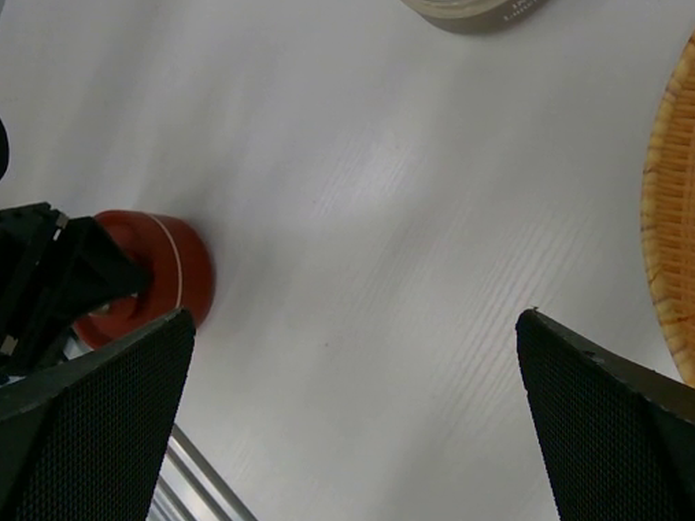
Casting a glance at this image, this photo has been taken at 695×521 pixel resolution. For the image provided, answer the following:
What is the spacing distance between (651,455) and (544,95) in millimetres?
278

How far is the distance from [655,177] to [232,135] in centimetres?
31.9

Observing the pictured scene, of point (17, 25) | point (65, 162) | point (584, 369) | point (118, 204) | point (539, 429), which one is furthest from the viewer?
point (17, 25)

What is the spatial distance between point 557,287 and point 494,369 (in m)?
0.064

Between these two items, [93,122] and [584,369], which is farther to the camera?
[93,122]

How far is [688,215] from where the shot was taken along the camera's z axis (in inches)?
10.41

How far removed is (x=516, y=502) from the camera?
0.324 meters

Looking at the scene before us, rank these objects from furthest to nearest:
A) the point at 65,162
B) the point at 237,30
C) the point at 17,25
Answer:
1. the point at 17,25
2. the point at 65,162
3. the point at 237,30

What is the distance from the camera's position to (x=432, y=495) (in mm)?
352

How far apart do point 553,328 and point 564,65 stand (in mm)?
240

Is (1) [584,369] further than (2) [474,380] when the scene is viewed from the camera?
No

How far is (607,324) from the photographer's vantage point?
29.7 centimetres

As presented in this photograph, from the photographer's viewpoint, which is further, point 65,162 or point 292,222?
point 65,162

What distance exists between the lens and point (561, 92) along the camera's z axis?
0.311m

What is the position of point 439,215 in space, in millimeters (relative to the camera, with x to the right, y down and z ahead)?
(60, -29, 351)

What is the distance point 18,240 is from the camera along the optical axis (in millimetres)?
316

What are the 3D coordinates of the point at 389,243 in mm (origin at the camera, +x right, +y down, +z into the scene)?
(29, -12, 370)

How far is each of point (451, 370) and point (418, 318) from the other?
0.040 m

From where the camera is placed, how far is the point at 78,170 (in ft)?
1.840

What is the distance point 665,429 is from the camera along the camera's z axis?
76 mm

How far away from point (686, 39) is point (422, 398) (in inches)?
10.26

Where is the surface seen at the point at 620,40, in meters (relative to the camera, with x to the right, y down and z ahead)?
(0.155, -0.125, 0.294)

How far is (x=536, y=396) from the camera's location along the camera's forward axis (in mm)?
132
